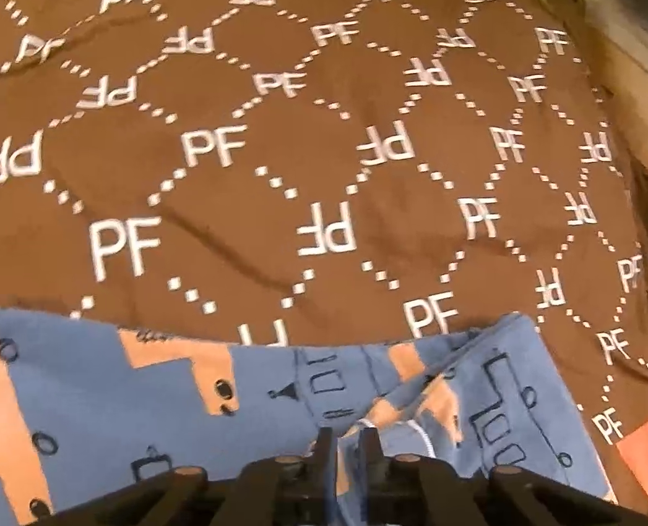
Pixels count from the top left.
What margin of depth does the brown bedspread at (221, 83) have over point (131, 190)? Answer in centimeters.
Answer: ~5.7 centimetres
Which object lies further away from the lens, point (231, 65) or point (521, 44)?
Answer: point (521, 44)
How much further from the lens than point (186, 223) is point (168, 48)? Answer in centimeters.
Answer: ~5.7 centimetres
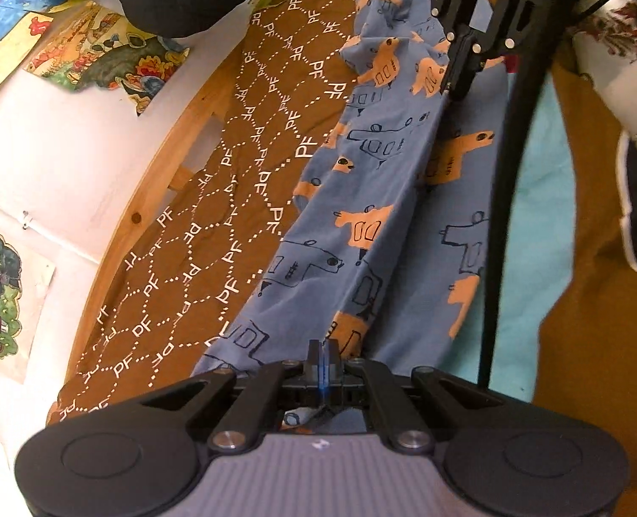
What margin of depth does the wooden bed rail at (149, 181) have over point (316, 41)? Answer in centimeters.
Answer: ~8.7 centimetres
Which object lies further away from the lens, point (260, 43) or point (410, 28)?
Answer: point (260, 43)
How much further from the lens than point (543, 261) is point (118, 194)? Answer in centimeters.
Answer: ~39.2 centimetres
